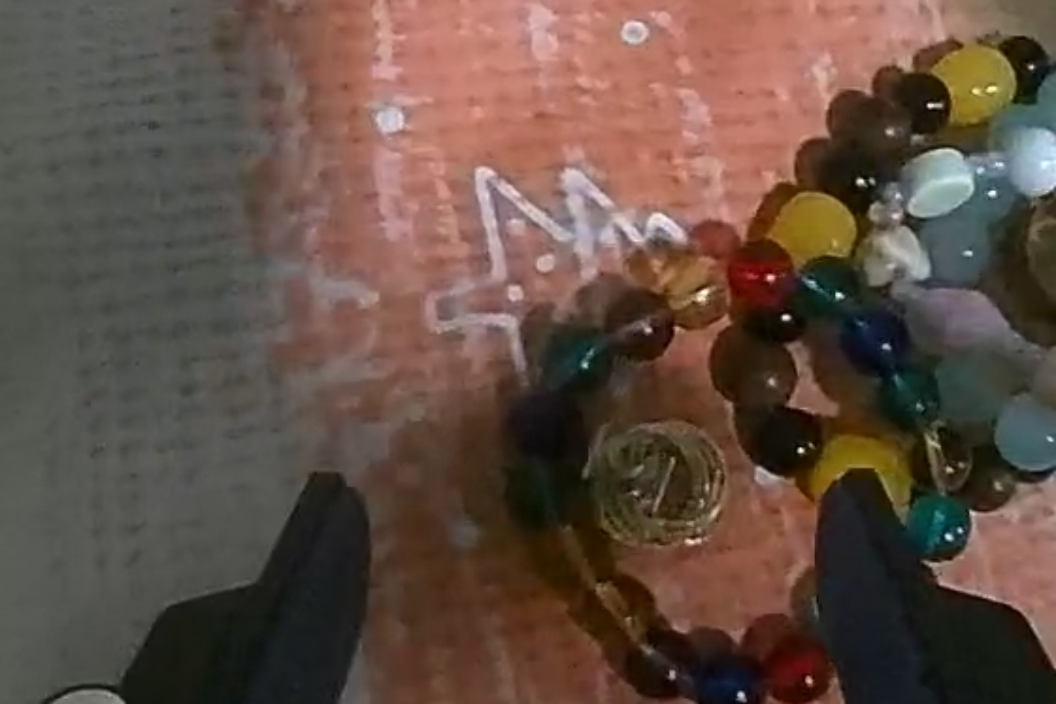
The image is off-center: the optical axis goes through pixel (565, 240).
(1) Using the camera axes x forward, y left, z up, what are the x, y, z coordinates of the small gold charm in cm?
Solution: (15.4, -0.9, -3.5)
